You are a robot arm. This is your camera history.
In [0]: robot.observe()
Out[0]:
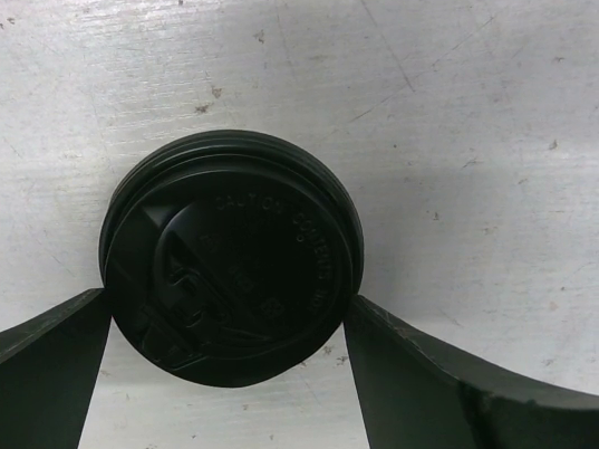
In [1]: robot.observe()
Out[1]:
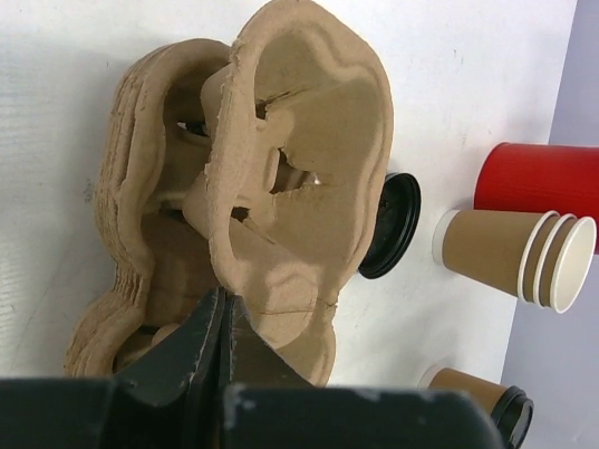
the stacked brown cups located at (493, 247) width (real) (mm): 75
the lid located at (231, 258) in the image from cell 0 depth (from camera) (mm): 130
